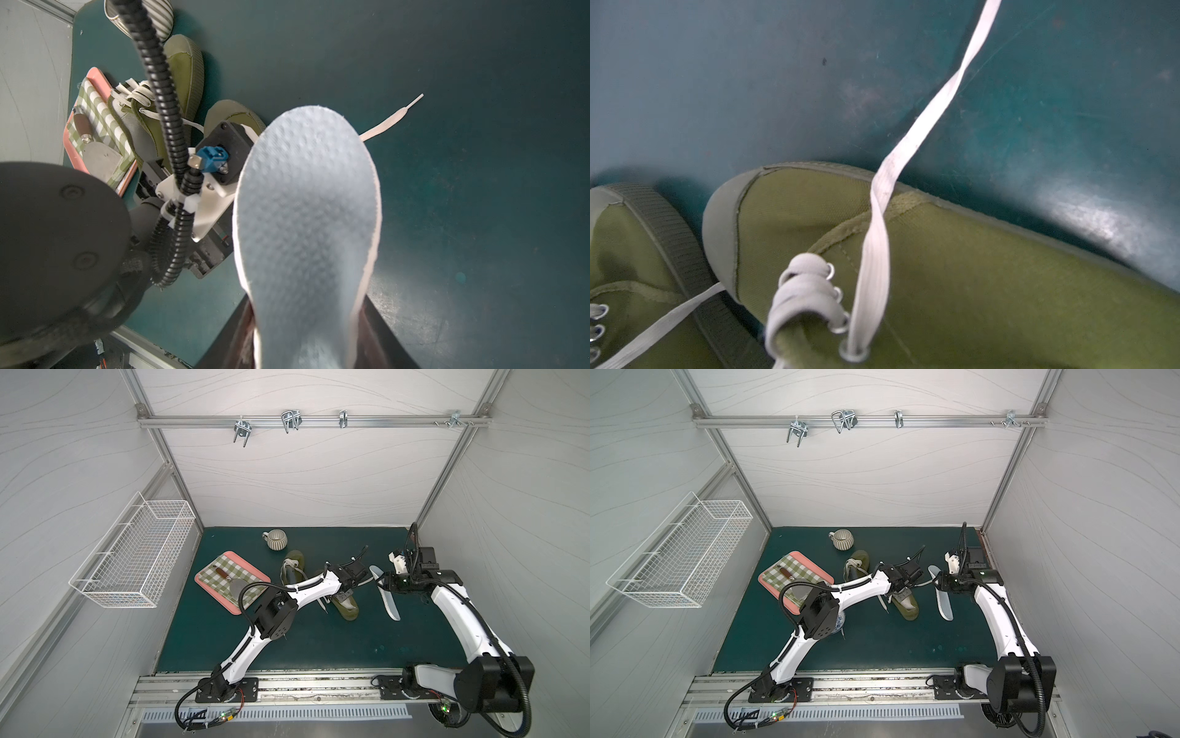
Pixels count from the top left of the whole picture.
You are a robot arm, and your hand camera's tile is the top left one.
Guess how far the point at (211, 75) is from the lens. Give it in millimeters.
About 374 millimeters from the camera.
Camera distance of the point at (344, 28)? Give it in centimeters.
28 centimeters or so.
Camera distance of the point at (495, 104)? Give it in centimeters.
Close to 21 centimeters.
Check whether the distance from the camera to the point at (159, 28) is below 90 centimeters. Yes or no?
yes
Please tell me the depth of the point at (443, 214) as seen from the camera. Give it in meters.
0.22 meters, roughly.
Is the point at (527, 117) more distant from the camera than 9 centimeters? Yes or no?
yes
